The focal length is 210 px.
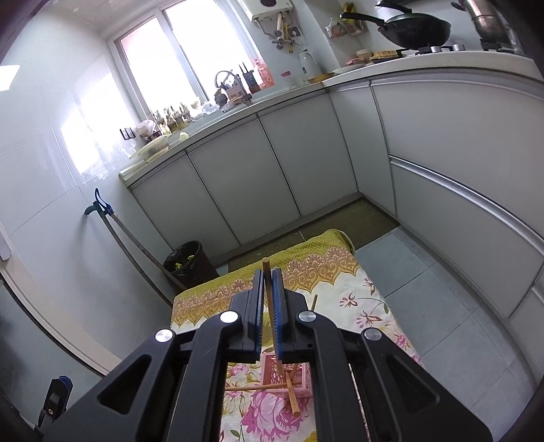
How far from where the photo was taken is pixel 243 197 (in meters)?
1.128

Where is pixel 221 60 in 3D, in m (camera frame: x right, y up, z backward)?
(-0.377, 1.318, -1.267)

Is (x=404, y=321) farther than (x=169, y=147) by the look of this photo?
No

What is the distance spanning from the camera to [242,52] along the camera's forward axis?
125.1 cm

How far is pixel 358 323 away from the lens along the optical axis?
0.381 metres

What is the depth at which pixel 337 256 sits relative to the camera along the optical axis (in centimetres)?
56.4

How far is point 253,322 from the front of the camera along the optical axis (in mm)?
78

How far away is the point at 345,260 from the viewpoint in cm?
53.8

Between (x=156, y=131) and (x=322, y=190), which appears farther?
(x=156, y=131)

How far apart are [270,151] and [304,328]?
1.048 metres

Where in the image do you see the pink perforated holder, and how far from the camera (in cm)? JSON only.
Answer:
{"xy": [269, 369], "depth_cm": 30.1}

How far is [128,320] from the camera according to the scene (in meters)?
0.612

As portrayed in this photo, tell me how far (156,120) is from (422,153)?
1688mm

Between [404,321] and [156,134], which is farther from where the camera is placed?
[156,134]

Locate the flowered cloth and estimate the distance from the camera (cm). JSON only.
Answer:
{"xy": [357, 296], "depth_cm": 43.8}

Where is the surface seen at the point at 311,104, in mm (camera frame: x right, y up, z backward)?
(225, 623, -942)

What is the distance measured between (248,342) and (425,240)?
0.935 m

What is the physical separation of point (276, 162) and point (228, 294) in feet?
2.392

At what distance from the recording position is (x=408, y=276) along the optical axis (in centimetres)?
70.6
